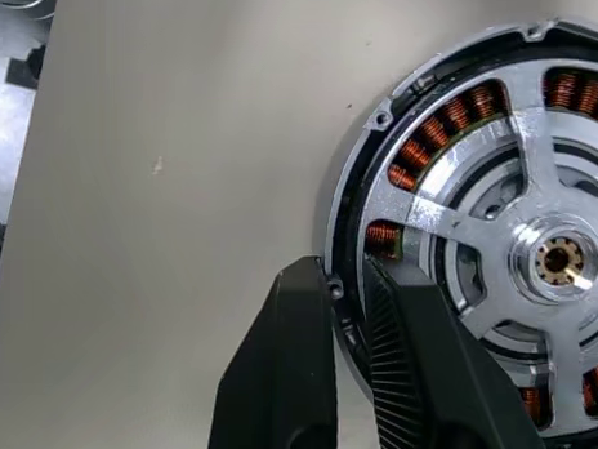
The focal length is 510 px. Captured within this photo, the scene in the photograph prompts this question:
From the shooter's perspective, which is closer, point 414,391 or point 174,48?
point 414,391

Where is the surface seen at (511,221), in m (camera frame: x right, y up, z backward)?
(0.044, 0.001, -0.107)

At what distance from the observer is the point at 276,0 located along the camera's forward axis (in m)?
0.12

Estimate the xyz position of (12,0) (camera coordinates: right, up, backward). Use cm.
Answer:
(-16.7, 13.1, -28.8)

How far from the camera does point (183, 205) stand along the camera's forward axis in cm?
12.0

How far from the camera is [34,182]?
11.4 centimetres

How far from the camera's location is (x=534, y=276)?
4.18 inches

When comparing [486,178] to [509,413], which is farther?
[486,178]

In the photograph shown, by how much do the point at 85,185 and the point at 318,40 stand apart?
6.5 cm

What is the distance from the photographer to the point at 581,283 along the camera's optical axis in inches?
4.25

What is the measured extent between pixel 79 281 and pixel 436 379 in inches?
3.47

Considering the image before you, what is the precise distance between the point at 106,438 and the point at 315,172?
8.1cm

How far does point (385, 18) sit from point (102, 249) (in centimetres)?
9.0

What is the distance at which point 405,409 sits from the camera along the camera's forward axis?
6.6cm

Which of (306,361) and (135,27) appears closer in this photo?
(306,361)

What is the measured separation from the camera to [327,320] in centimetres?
7.3

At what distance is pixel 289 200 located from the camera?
0.410 feet

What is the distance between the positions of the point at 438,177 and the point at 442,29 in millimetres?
45

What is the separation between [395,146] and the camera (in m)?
0.11

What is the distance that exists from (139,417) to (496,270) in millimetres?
89

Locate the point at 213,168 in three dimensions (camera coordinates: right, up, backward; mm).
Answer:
(-20, 13, -120)
